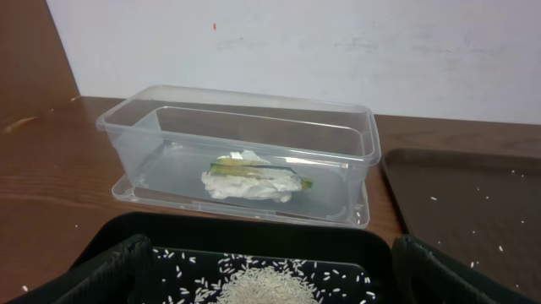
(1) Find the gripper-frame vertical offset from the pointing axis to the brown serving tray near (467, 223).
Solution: down 14.6 cm
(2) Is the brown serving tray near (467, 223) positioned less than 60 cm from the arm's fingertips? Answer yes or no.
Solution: yes
